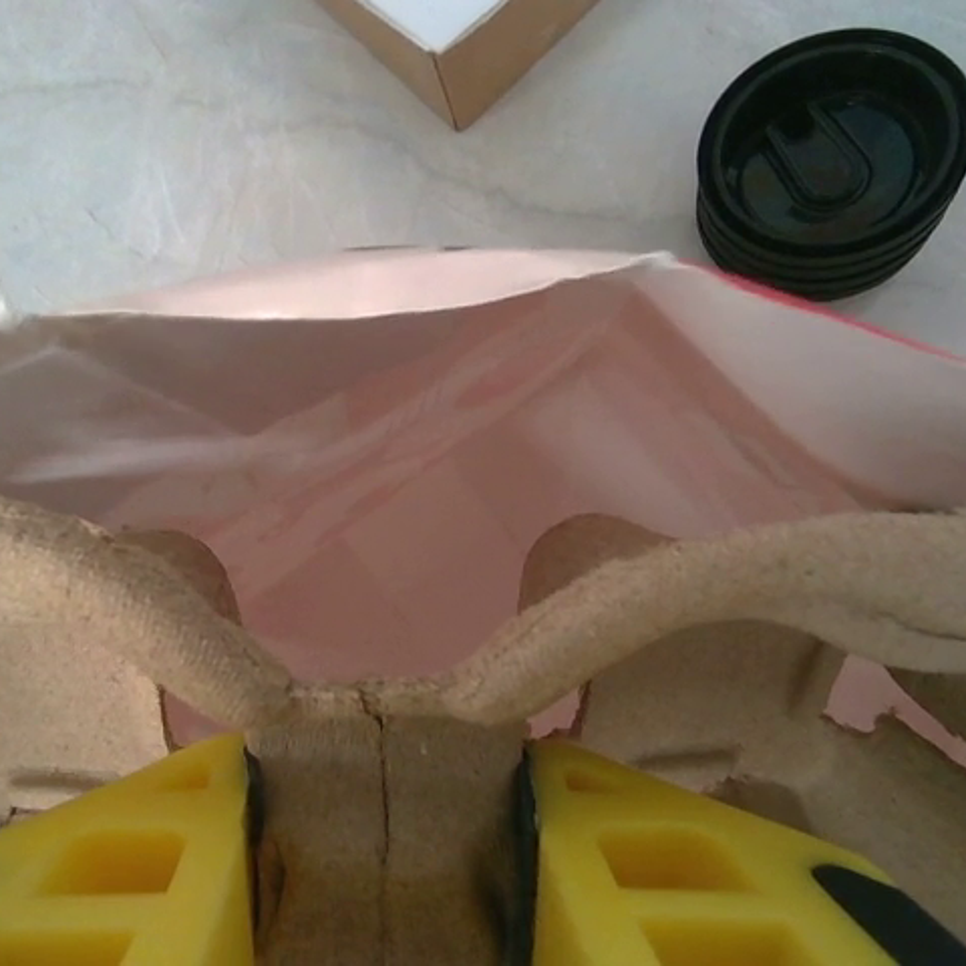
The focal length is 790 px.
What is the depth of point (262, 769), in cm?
7.9
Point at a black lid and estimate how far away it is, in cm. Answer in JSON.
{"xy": [838, 145], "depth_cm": 30.1}
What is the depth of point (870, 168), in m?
0.296
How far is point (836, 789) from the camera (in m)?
0.105
